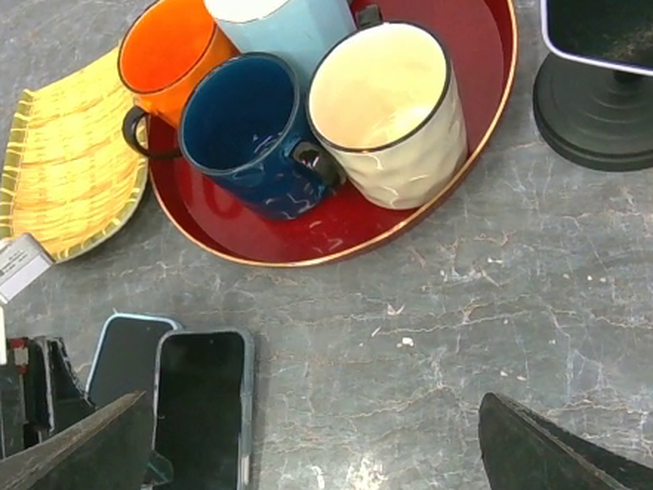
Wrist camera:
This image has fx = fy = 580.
Facing the same way as the lens, would the tray at column 464, row 6 be off to your right or left?
Right
Panning which way, left or right, would carry the black phone stand at column 612, row 122 out of view before it ever reaches the centre?
Left
